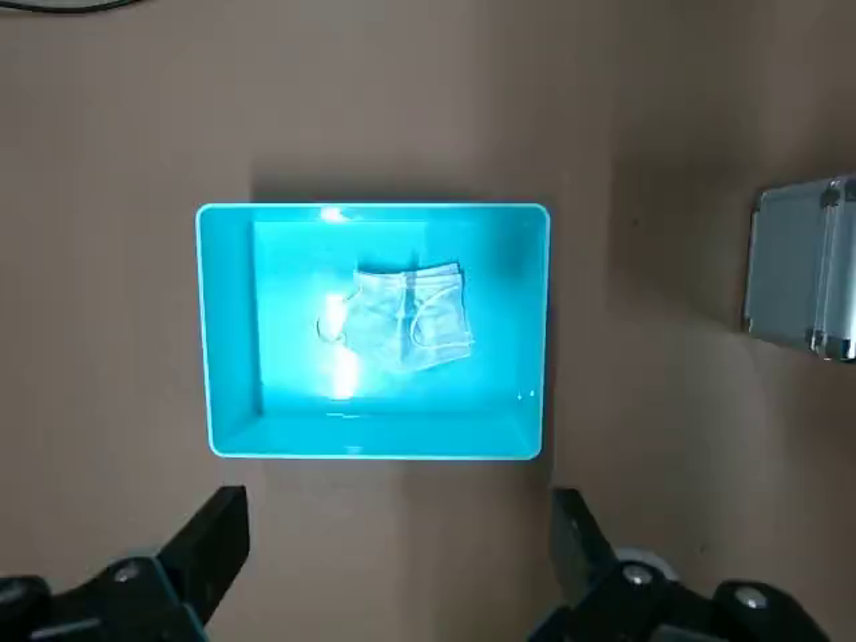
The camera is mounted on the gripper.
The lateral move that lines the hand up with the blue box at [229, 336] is 8 inches left.
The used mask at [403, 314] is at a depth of 23 inches.
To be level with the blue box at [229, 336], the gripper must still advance 15 inches.
